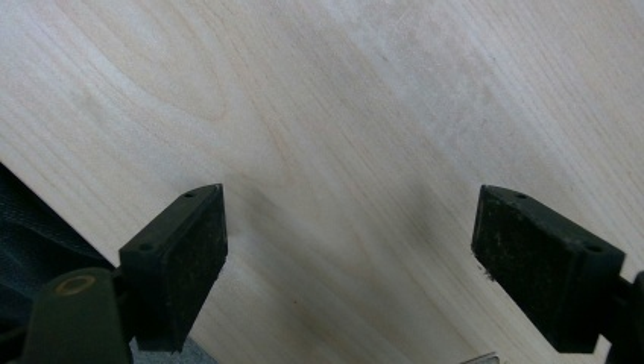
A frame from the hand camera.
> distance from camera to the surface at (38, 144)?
10.8 centimeters.
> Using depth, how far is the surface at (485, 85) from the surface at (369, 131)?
4.4 centimeters.
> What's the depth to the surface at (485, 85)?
11.6 centimeters.
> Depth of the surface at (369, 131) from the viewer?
11.5 centimeters.
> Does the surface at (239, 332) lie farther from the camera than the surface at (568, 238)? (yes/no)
Yes.
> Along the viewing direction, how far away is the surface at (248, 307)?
12.2 centimeters.
